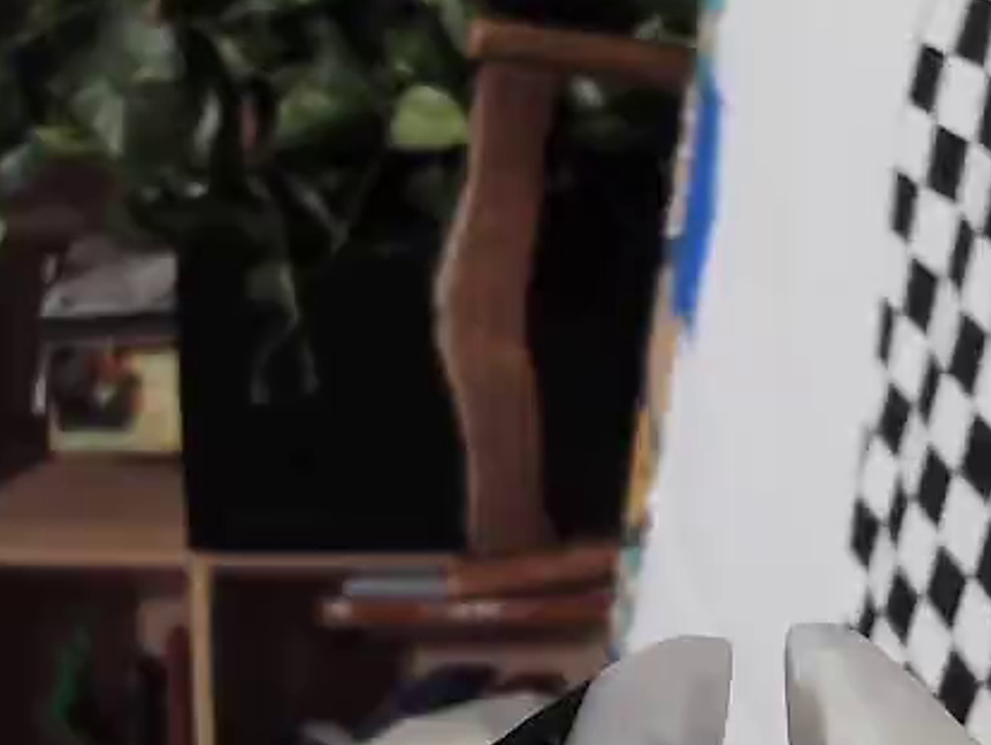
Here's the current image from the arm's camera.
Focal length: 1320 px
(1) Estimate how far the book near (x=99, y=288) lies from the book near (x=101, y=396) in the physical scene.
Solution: Just about 120 mm.
